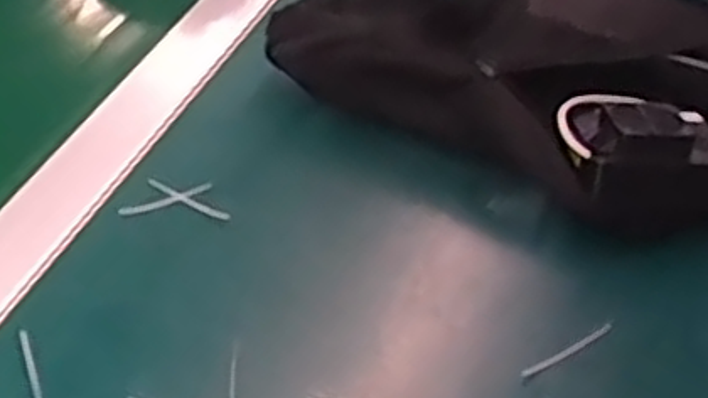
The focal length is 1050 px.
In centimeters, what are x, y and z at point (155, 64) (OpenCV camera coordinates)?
(-15.6, -10.6, 83.7)

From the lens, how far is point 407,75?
0.561 m

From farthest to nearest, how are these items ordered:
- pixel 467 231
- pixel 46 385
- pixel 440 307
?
1. pixel 467 231
2. pixel 440 307
3. pixel 46 385

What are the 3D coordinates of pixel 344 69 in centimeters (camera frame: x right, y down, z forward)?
(-0.5, -7.1, 57.3)

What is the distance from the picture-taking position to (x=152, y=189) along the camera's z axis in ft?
1.800

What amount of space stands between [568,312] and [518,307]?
25mm

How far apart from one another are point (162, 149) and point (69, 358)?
125 millimetres

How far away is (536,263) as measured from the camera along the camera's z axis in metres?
0.559

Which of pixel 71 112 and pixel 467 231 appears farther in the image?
pixel 71 112

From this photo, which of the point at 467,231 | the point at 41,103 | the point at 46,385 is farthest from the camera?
the point at 41,103

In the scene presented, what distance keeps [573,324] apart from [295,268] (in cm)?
13.9

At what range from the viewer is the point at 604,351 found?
1.620ft

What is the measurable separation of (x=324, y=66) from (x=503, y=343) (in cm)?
18.4

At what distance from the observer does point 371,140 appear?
1.951 ft

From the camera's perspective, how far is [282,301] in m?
0.508

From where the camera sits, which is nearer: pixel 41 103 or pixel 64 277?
pixel 64 277

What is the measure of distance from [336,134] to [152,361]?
7.01 inches

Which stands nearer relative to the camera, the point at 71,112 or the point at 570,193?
the point at 570,193

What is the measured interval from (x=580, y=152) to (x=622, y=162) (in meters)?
0.023

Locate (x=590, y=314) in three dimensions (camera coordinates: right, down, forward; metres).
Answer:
(0.116, 0.057, 0.512)

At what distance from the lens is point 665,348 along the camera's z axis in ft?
1.636

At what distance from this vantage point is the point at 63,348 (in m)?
0.480

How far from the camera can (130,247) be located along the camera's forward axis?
524 mm
